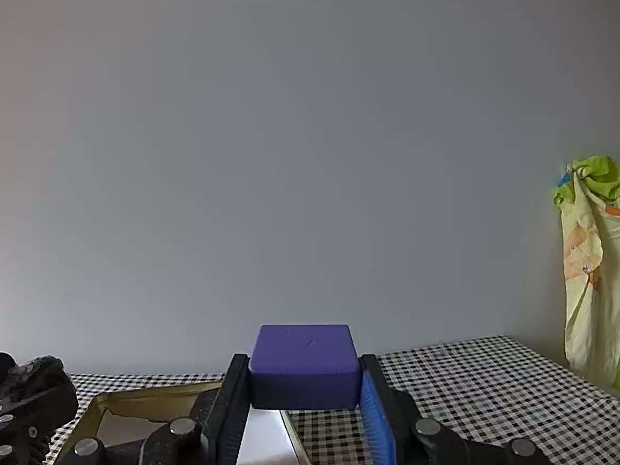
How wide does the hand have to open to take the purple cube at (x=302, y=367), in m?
Looks like 0.038m.

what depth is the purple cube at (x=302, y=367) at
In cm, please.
About 11.2cm.

